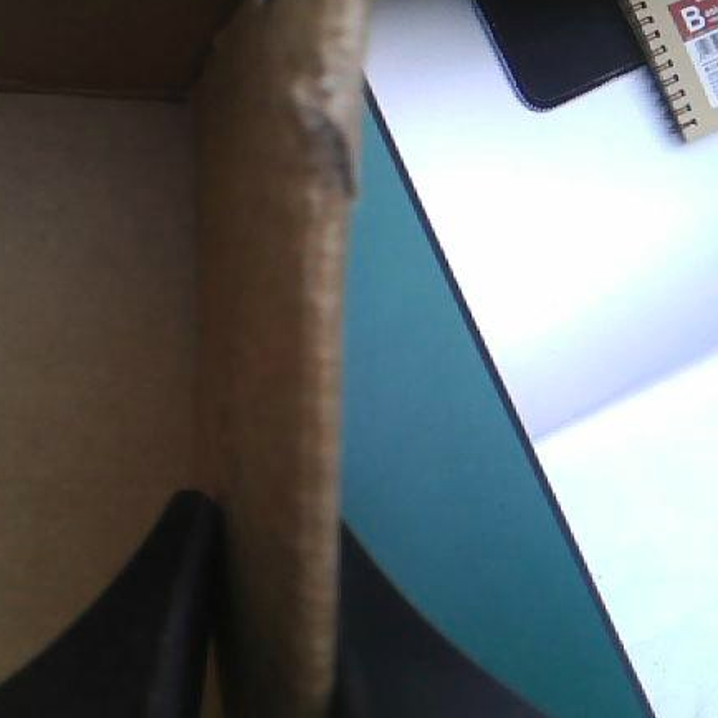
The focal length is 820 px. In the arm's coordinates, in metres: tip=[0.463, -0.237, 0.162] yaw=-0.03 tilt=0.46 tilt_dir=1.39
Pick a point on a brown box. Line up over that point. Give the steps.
Brown box: at (17, 315)
Where the gripper would land: (202, 465)
Error right in the picture ~ -0.041 m
Error up in the picture ~ 0.037 m
Picture right, in the arm's axes = (cos(yaw), sin(yaw)) = (cos(-0.03), sin(-0.03)) = (1.000, -0.030)
Picture up, in the arm's axes = (-sin(yaw), cos(yaw)) = (0.030, 1.000)
Move = error right * picture right + error up * picture up = -0.041 * (1.000, -0.030) + 0.037 * (0.030, 1.000) = (-0.040, 0.038) m
New position = tip + move = (0.463, -0.237) + (-0.040, 0.038) = (0.423, -0.199) m
Length of the move = sqrt((-0.040)**2 + 0.038**2) = 0.055 m
Lined up before moving (within 0.02 m)? 0.055 >= 0.02, so no
